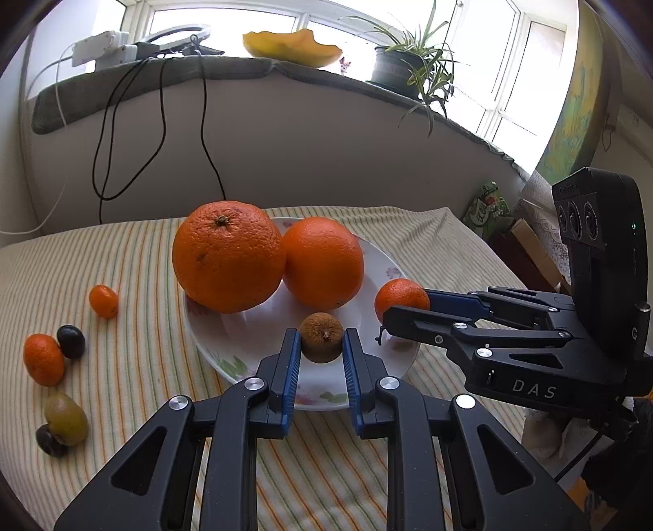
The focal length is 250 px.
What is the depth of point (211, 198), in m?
0.40
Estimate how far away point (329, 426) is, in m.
0.14
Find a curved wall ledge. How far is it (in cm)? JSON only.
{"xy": [261, 68], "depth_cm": 27.7}
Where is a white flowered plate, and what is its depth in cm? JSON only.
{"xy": [245, 360], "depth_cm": 13.9}
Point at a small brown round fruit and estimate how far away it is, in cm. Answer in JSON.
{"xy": [321, 337], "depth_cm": 11.9}
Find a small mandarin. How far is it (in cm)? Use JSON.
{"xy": [400, 296], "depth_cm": 15.1}
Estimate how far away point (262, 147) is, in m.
0.38
